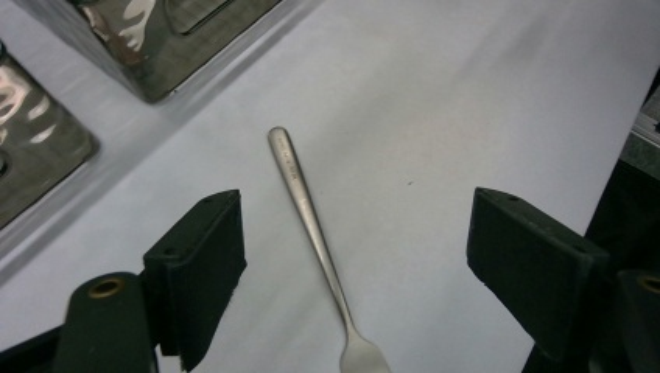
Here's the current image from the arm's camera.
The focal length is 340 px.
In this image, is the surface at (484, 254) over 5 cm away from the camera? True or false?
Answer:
True.
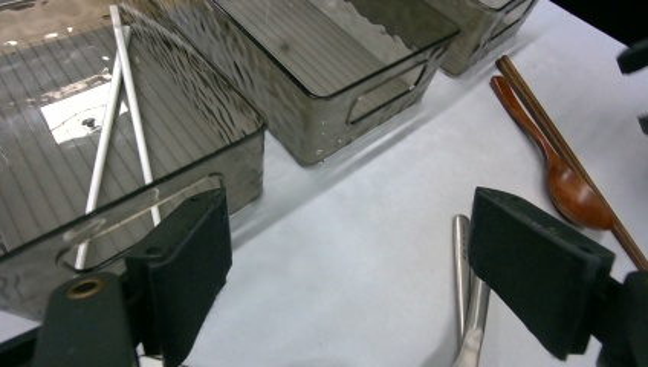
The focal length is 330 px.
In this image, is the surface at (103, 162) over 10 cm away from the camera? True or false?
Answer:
True.
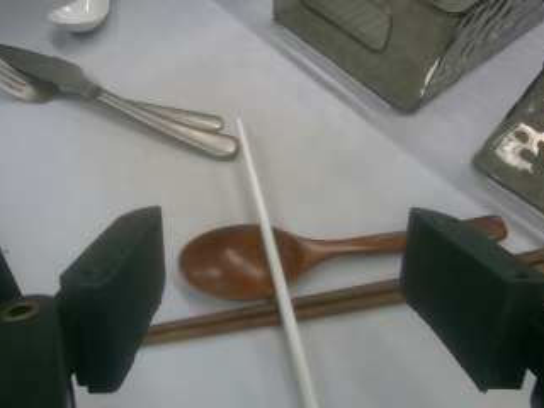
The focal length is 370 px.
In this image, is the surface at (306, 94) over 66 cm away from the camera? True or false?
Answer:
False.
